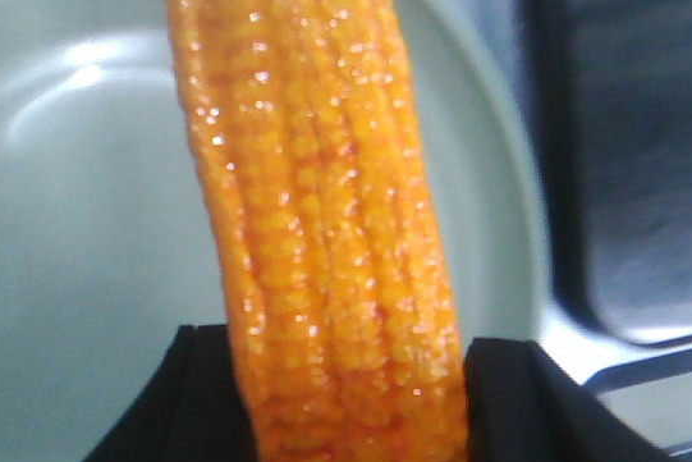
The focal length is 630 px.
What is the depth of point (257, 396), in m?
0.089
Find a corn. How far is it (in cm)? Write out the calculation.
Position in the image: (292, 67)
Edge pixels: (222, 276), (437, 235)
Size in pixels = √((437 − 222)² + (276 − 235)²) = 219 px
True size ≈ 3.3 cm
Depth = focal length × true size ÷ size in pixels = 630 × 3.3 ÷ 219 = 9.5 cm
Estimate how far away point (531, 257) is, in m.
0.168
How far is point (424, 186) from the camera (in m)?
0.096
